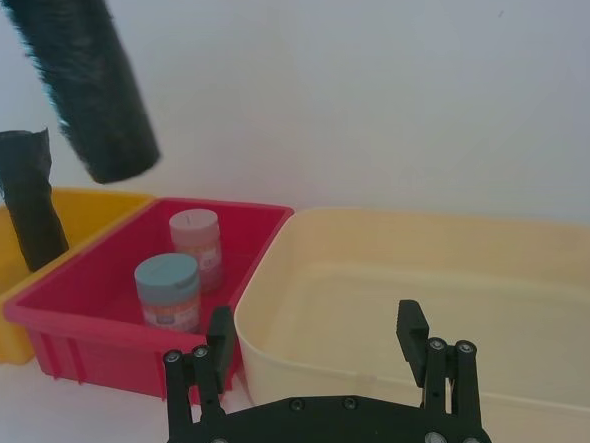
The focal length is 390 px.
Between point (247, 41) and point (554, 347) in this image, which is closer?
point (554, 347)

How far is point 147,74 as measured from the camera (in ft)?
1.640

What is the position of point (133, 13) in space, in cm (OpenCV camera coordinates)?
(-19.7, -25.3, 47.9)

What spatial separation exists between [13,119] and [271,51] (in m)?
0.401

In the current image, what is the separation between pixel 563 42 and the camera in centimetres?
36.9

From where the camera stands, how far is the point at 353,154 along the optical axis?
47.7 centimetres

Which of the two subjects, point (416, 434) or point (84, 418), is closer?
point (416, 434)

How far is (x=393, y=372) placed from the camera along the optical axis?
329 mm

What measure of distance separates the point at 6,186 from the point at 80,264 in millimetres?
105

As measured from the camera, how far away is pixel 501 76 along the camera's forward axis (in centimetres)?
39.8

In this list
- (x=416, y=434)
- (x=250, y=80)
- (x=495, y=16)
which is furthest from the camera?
(x=250, y=80)

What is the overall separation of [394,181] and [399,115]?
79 mm

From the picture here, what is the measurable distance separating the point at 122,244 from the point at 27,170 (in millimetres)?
111

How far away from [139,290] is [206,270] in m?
0.103

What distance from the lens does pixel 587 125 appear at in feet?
1.298

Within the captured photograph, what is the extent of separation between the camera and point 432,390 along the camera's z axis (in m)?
0.131

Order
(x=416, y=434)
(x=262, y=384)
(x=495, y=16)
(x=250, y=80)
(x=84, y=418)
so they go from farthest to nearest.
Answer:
(x=250, y=80) > (x=495, y=16) > (x=84, y=418) > (x=262, y=384) > (x=416, y=434)

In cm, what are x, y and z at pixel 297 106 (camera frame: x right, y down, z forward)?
(0.3, -13.7, 47.1)

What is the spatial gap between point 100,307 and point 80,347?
0.319ft

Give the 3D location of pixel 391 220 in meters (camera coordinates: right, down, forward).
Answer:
(0.106, -0.001, 0.433)

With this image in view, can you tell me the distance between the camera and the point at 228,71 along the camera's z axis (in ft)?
1.556

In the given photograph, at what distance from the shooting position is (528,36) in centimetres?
37.5
